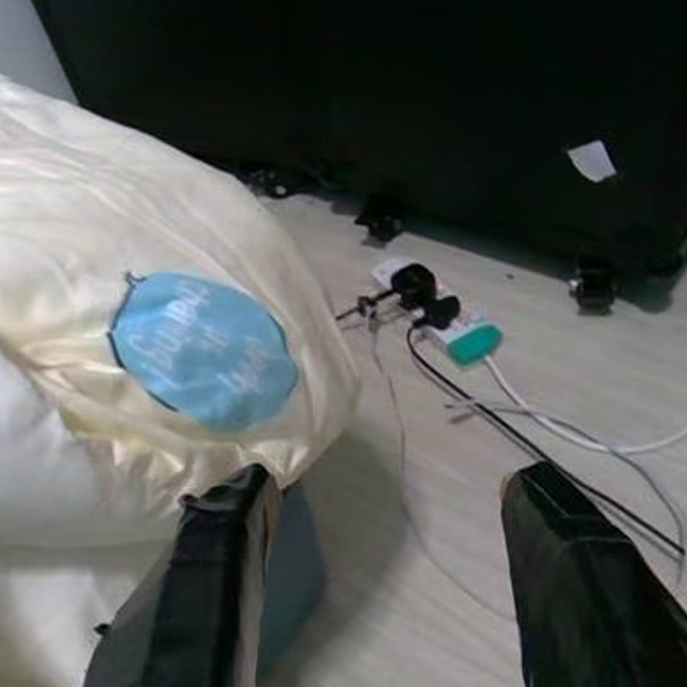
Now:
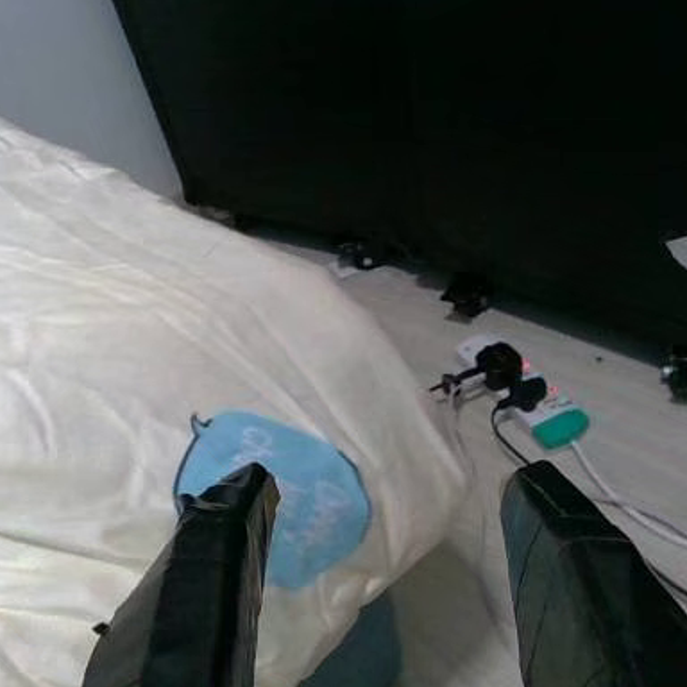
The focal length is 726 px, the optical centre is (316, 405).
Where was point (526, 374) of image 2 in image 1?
[440, 294]
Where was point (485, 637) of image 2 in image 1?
[404, 545]
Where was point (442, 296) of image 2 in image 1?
[356, 220]
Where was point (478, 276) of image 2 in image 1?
[391, 199]
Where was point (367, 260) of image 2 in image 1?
[280, 188]
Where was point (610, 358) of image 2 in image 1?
[521, 275]
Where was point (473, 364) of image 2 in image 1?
[388, 286]
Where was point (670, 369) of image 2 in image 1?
[576, 282]
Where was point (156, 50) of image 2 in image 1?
out of view
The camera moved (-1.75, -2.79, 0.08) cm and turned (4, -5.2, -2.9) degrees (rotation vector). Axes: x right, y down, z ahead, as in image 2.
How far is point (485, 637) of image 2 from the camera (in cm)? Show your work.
In image 1: (404, 545)
Lens distortion: small
With the camera's turn undone = (404, 545) rotated by (-4, 5.2, 2.9) degrees = (465, 607)
Parallax in y = 607 − 637 = -30 px
Pixels from centre = 607 − 405 = 202 px
Depth = (focal length × move down − pixels from centre × move ahead) / parallax = (726 × (-2.79) − 202 × 0.08) / (-30) = (-2025.54 − 16.16) / (-30) = -2041.7 / (-30) = 68.1 cm
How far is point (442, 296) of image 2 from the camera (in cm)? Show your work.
In image 1: (356, 220)
Lens distortion: small
With the camera's turn undone = (356, 220) rotated by (-4, 5.2, 2.9) degrees = (430, 276)
Parallax in y = 276 − 296 = -20 px
Pixels from centre = 276 − 405 = -129 px
Depth = (focal length × move down − pixels from centre × move ahead) / parallax = (726 × (-2.79) − (-129) × 0.08) / (-20) = (-2025.54 − (-10.32)) / (-20) = -2015.22 / (-20) = 100.8 cm
